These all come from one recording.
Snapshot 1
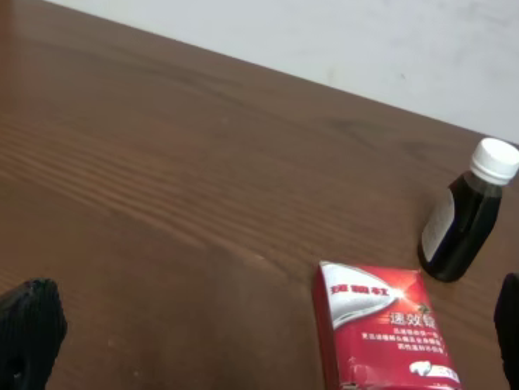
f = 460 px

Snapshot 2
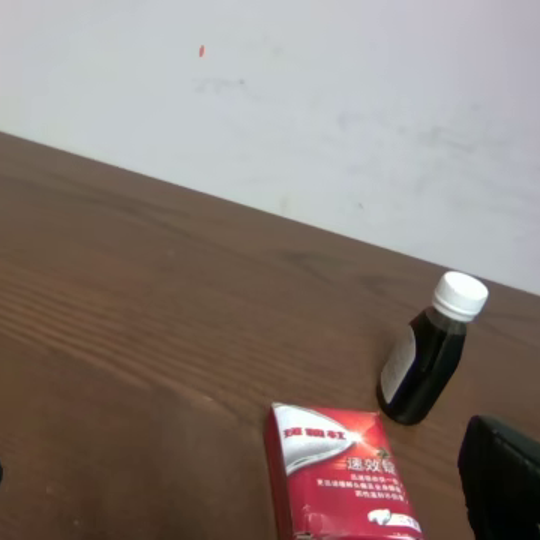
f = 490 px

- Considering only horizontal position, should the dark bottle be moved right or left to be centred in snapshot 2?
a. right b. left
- b.
